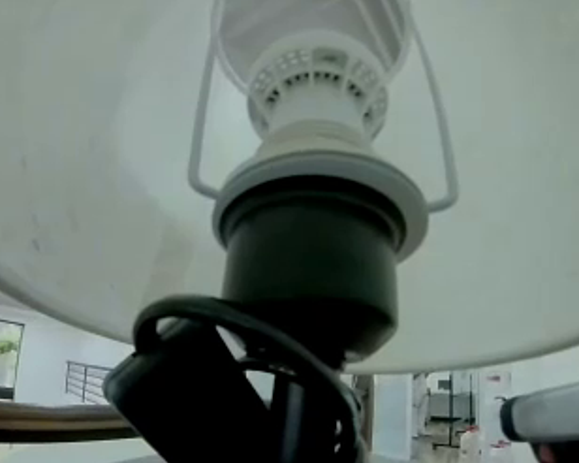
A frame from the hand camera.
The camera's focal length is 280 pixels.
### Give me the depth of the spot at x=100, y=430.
Close to 0.46 meters.

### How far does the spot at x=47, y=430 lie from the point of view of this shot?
That's 0.36 meters.

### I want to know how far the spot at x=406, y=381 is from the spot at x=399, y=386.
Close to 0.13 meters.

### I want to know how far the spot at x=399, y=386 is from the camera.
The depth is 3.44 meters.

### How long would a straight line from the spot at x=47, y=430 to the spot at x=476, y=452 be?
~3.97 meters

